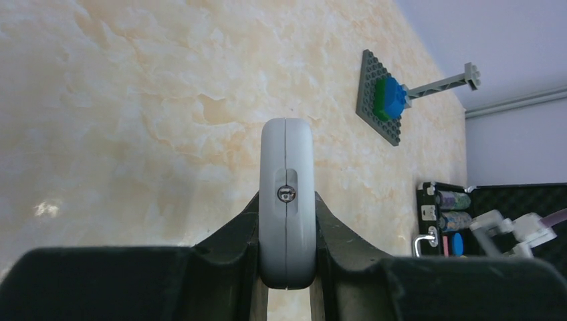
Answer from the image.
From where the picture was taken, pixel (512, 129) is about 85.2 cm away.
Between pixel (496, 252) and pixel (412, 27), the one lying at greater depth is pixel (412, 27).
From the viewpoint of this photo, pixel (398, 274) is 4.0 cm away.
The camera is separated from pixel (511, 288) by 3.3 cm.
